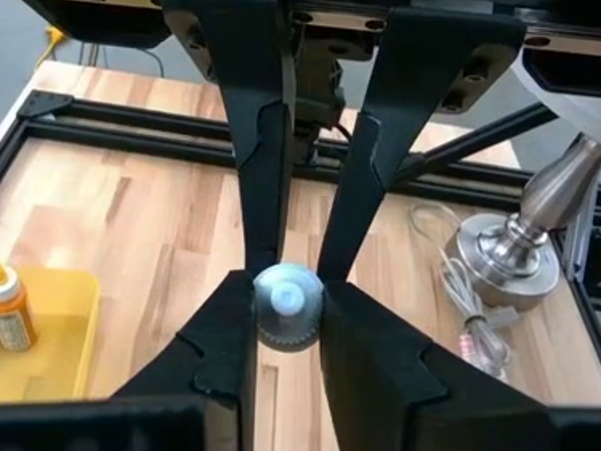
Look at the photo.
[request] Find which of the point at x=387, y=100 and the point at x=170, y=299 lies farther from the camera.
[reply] point at x=170, y=299
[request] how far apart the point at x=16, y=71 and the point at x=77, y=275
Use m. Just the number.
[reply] 1.96
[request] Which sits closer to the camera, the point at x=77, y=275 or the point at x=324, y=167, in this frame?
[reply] point at x=77, y=275
